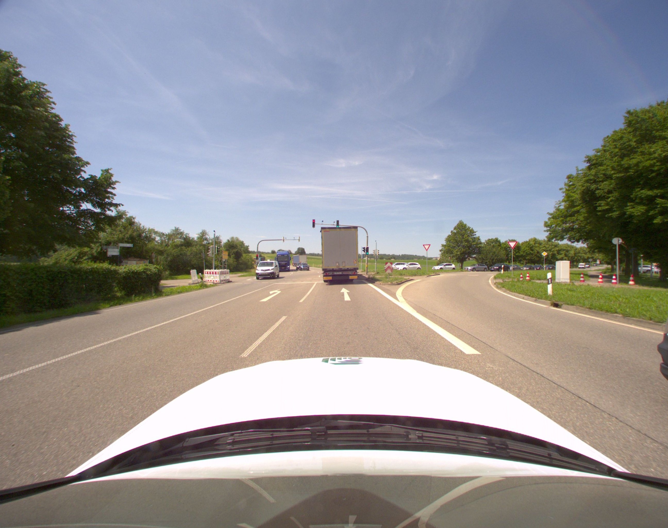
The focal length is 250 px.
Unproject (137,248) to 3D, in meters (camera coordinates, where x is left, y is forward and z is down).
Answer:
(21.86, 27.15, -1.45)

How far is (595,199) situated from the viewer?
1754 centimetres

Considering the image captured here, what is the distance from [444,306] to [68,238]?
786 inches

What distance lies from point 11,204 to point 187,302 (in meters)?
7.75

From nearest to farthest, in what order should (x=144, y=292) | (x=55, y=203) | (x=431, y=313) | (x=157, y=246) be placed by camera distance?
(x=431, y=313) < (x=144, y=292) < (x=55, y=203) < (x=157, y=246)

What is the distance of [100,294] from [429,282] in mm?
18282

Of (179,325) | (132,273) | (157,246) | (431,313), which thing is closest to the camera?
(179,325)

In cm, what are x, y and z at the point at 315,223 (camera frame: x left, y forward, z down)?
(252, 2726, -421)

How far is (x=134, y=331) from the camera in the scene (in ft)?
18.8

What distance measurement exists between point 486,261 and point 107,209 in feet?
235

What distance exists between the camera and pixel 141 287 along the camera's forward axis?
12.8 meters

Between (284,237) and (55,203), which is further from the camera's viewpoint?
(284,237)

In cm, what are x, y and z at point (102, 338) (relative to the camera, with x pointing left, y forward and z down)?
(502, 532, 159)

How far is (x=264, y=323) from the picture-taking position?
6344 mm

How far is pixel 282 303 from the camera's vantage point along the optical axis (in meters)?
9.60

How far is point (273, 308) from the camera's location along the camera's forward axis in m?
8.47

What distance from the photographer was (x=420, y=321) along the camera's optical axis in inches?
252

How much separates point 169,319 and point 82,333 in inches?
66.8

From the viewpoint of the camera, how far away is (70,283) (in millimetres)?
9236

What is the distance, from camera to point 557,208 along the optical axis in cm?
2994

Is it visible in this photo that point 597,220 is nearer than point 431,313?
No

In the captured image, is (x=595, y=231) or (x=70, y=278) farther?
(x=595, y=231)

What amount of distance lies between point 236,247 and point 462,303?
5368 centimetres
